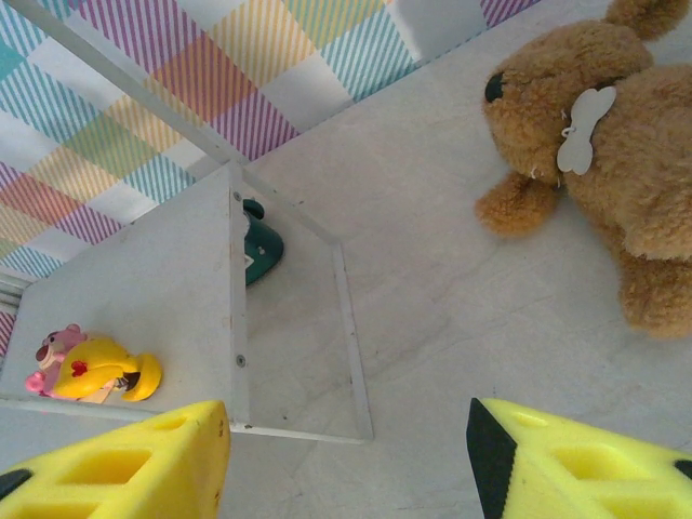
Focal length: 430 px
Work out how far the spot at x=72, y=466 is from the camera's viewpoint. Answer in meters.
Looks like 0.065 m.
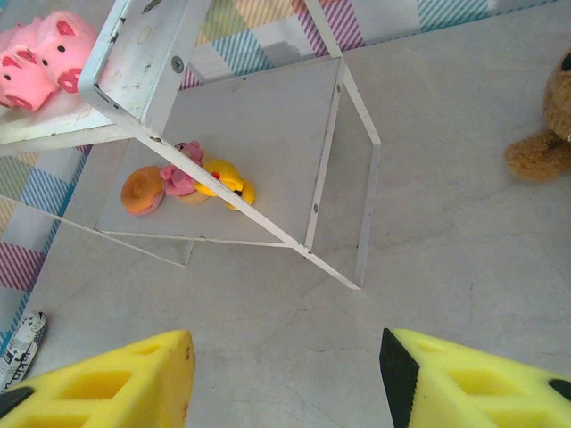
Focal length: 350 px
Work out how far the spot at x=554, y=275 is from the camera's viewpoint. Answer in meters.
Looks like 0.335 m.
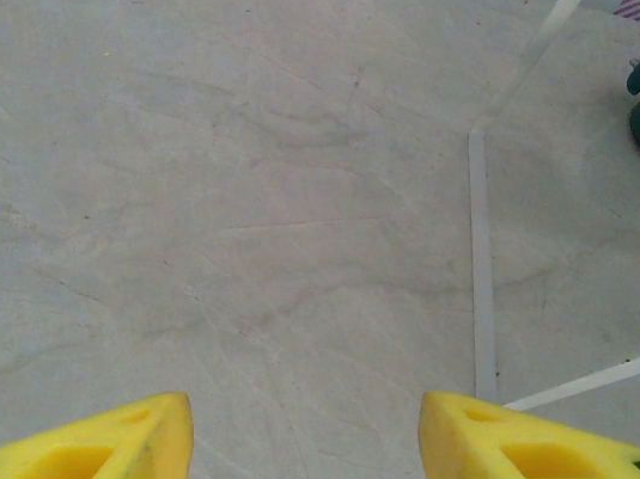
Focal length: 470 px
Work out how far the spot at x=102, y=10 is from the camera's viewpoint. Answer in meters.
Looks like 0.349 m.
